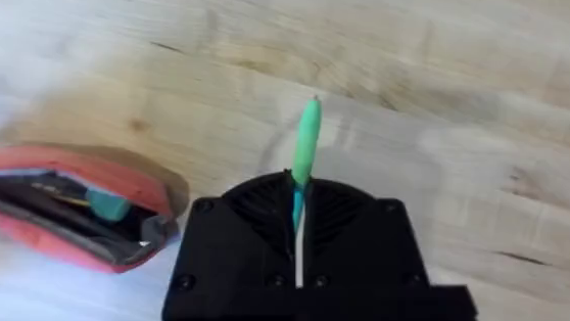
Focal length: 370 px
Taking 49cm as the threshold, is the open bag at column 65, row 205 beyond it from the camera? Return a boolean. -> false
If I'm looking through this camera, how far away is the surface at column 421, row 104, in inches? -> 14.1
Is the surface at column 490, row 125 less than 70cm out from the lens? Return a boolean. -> true
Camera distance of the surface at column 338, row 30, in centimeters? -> 35.7
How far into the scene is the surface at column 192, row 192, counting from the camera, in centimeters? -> 38.5
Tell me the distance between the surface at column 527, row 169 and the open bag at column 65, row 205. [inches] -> 17.6
